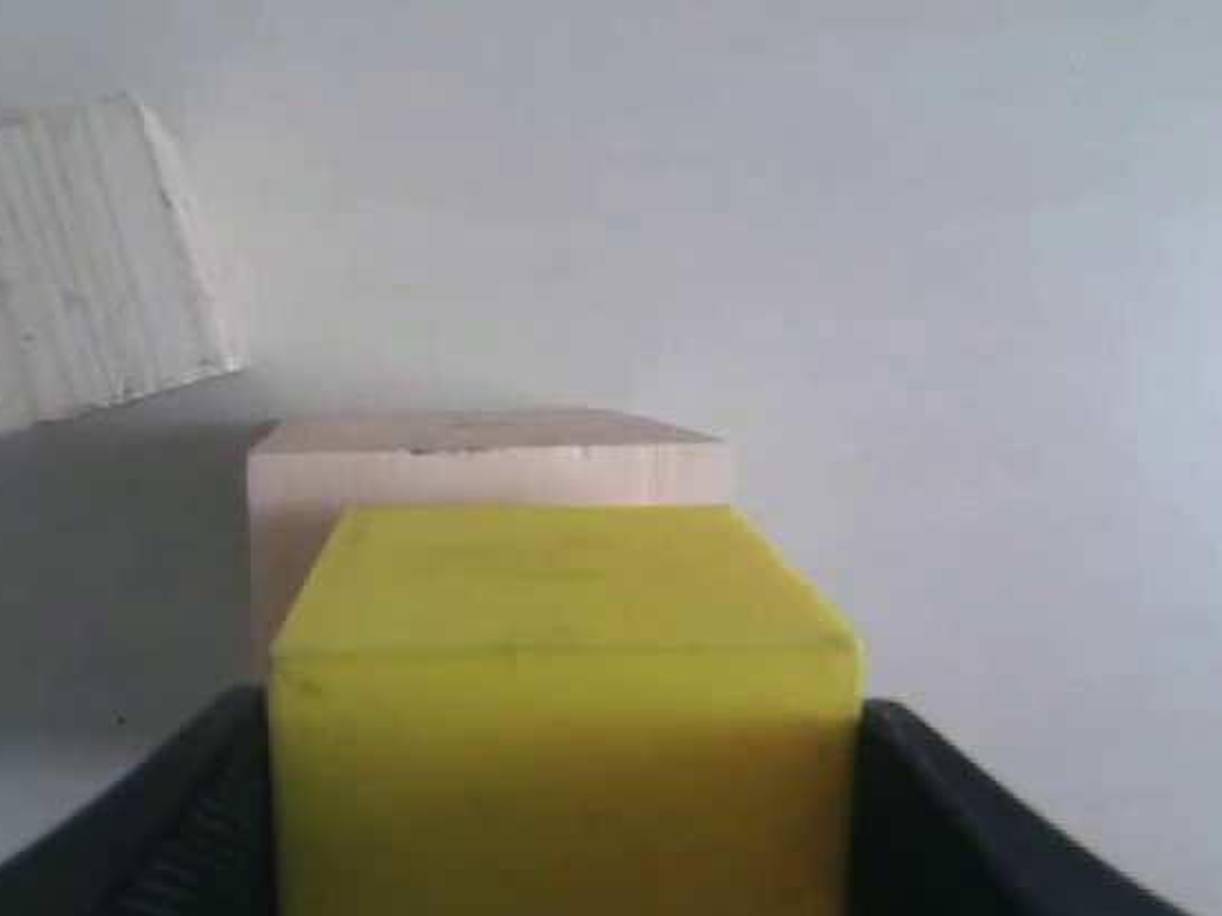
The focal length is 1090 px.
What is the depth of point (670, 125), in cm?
25.2
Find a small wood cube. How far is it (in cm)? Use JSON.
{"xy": [45, 245], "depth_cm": 18.7}
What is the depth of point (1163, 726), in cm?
29.4
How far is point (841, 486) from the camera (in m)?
0.270
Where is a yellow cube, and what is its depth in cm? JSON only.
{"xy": [562, 726], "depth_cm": 10.6}
